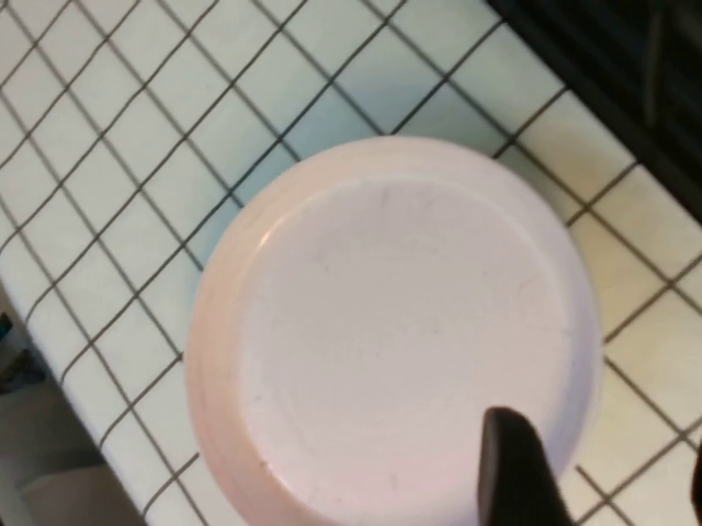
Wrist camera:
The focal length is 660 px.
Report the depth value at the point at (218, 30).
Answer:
392 millimetres
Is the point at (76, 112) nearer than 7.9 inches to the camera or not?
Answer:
No
